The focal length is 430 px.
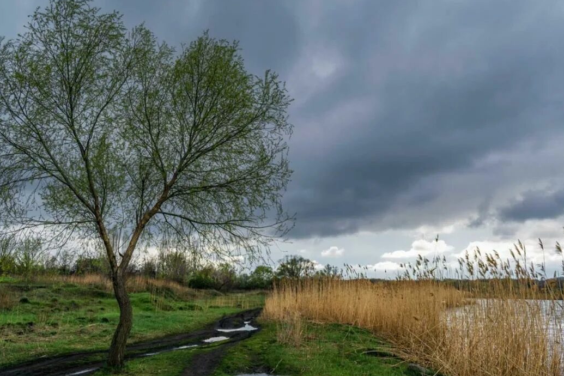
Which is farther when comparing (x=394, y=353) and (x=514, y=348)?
(x=394, y=353)

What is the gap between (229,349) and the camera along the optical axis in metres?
11.4

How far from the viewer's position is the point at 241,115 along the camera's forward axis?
10277 mm

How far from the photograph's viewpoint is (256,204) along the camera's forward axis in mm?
10381

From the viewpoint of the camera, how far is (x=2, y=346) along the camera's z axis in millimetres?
12481

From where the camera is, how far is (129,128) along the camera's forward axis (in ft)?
34.4

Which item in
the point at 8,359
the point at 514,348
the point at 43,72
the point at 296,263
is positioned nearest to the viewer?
the point at 514,348

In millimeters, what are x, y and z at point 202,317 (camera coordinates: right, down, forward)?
(-4157, 6803, 22647)

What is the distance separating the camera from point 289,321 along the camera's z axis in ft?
41.3

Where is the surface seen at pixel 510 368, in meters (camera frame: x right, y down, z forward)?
(4.03, 3.18, 7.45)

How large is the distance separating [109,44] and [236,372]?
7896mm

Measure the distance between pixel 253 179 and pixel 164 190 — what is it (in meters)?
2.07

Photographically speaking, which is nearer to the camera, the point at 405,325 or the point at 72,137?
the point at 72,137

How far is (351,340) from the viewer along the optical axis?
12.2 metres

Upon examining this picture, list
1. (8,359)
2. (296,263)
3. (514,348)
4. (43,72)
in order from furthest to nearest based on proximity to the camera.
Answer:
1. (296,263)
2. (8,359)
3. (43,72)
4. (514,348)

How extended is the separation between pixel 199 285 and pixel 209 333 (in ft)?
103

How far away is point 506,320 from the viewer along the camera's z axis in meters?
7.99

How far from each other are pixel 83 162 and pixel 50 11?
3.38 meters

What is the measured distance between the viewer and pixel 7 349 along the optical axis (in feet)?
40.4

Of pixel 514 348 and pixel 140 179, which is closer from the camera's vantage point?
pixel 514 348

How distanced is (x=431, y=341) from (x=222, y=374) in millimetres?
4920

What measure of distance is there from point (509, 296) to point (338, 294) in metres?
8.53

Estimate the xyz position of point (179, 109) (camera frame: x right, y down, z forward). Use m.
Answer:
(-2.46, -1.88, 10.32)
